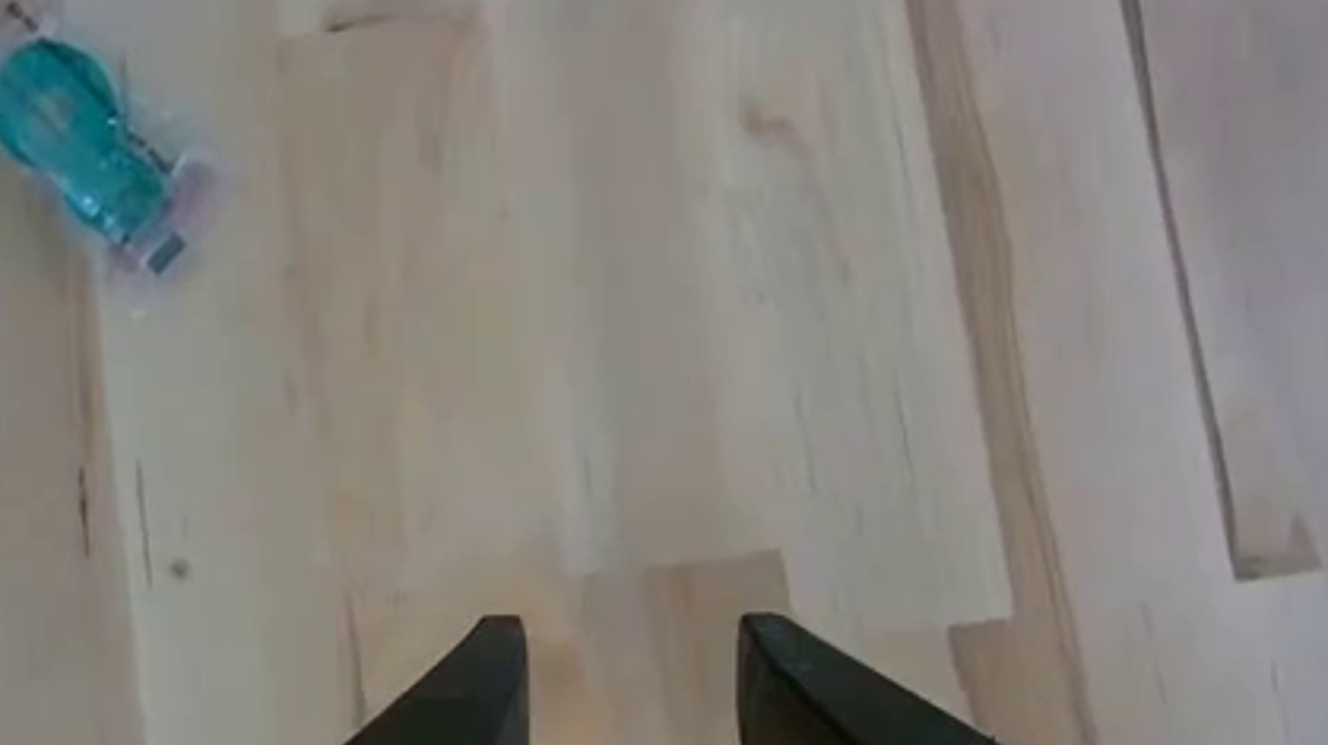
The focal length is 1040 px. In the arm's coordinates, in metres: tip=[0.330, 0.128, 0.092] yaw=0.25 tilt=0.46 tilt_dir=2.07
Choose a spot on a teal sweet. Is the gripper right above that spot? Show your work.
Teal sweet: at (83, 141)
Going straight down, the gripper lands at: (672, 631)
Offset right in the image ≈ -0.118 m
Offset up in the image ≈ 0.097 m
Image right, in the arm's axes = (cos(yaw), sin(yaw)) = (cos(0.25), sin(0.25)) = (0.969, 0.247)
Image up, in the arm's axes = (-sin(yaw), cos(yaw)) = (-0.247, 0.969)
Move = offset right × image right + offset up × image up = -0.118 × (0.969, 0.247) + 0.097 × (-0.247, 0.969) = (-0.138, 0.065) m
Target = tip + move = (0.330, 0.128) + (-0.138, 0.065) = (0.192, 0.193) m
Distance to move = √((-0.138)² + 0.065²) = 0.153 m
Lined up (within 0.02 m)? 0.153 ≥ 0.02, so no
